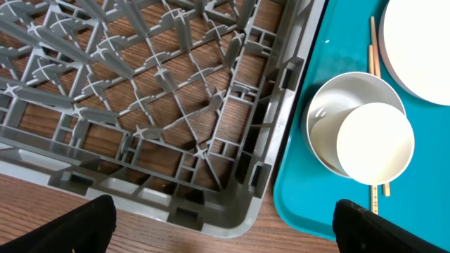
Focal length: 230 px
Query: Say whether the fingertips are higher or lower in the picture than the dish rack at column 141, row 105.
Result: Lower.
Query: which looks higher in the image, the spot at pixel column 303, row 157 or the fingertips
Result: The spot at pixel column 303, row 157.
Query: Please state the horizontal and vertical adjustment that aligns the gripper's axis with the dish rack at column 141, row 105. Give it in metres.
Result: 0.097 metres left, 0.022 metres down.
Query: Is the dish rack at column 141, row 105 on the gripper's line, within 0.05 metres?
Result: Nope.
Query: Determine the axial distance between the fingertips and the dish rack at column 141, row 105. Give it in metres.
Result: 0.178 metres.
